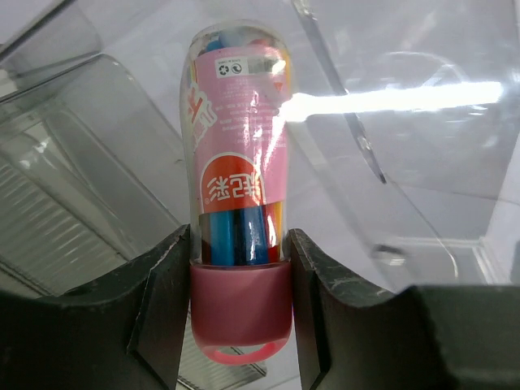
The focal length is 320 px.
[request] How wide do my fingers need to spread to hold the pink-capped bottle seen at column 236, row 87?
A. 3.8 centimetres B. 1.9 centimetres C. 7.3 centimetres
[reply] A
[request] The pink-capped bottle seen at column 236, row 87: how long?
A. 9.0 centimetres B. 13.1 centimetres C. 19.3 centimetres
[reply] B
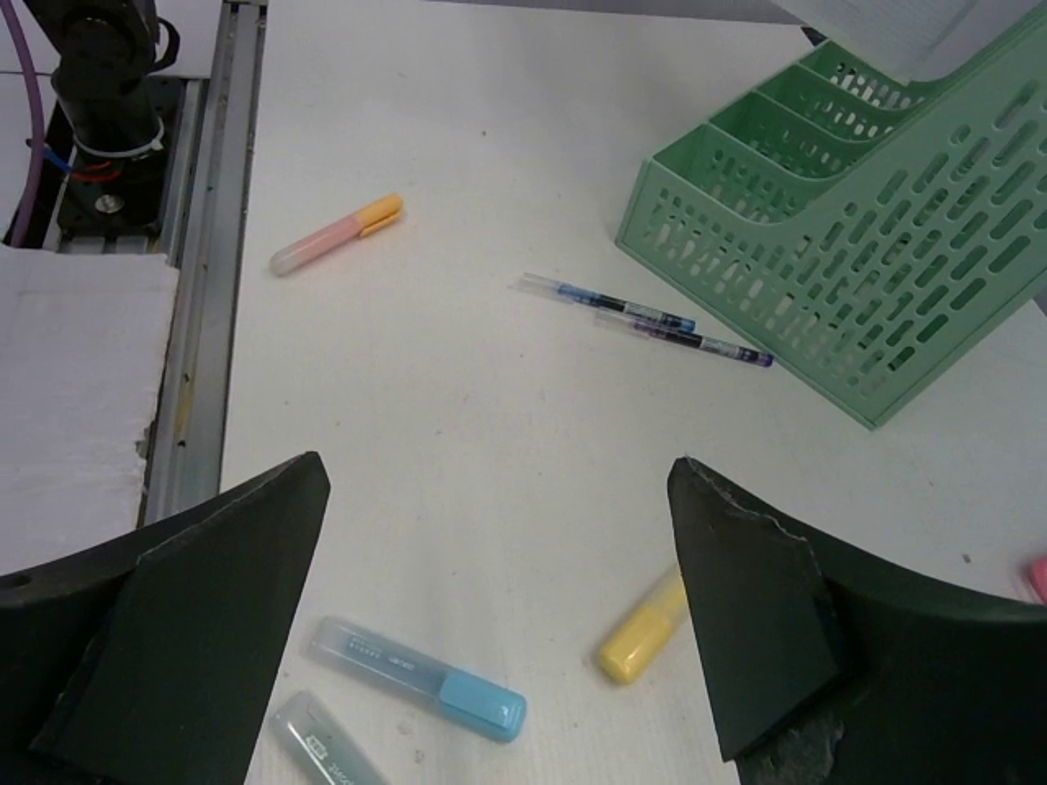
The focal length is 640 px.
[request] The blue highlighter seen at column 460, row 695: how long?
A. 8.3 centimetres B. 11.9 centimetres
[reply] B
